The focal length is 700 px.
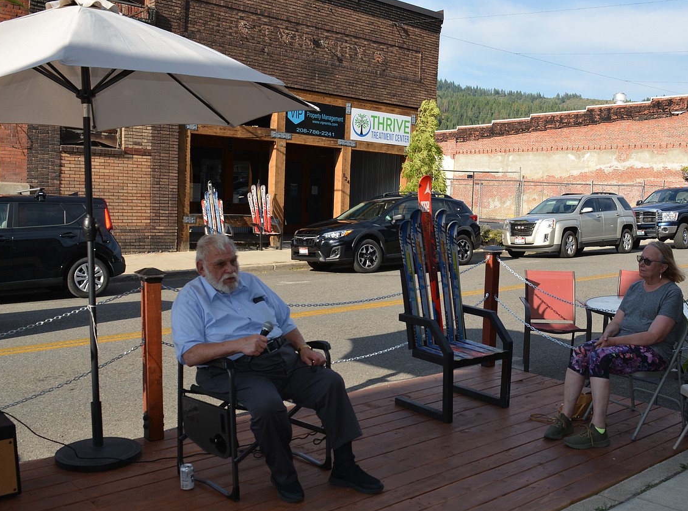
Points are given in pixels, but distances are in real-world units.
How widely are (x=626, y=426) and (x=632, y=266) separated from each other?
13197mm

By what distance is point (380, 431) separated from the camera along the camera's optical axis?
5.15 m

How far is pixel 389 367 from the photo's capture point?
746 cm

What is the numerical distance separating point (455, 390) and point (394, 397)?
61 centimetres

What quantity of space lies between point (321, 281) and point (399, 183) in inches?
451

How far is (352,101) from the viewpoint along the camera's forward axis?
21844mm

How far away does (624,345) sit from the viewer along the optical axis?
207 inches

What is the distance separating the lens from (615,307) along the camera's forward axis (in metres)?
6.34

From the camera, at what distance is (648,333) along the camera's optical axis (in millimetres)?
5191

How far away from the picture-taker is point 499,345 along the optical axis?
882cm

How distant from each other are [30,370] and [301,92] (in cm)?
1481

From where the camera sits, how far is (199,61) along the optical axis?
4.14m

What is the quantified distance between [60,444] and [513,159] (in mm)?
40604

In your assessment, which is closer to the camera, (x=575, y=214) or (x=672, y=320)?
(x=672, y=320)

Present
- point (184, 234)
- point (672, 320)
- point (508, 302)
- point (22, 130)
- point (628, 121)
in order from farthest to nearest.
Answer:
point (628, 121)
point (184, 234)
point (22, 130)
point (508, 302)
point (672, 320)

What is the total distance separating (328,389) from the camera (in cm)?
424

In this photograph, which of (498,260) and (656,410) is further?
(498,260)

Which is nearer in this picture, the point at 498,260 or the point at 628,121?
the point at 498,260

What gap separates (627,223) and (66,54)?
2018cm

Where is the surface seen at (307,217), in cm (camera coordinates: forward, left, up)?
(2471, 127, 136)

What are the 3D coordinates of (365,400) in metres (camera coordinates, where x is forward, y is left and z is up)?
(5.89, -0.18, -1.22)

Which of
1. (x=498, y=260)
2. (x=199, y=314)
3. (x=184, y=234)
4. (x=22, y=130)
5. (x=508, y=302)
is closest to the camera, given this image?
(x=199, y=314)

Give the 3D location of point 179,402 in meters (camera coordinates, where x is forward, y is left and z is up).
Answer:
(4.31, 1.02, -0.91)
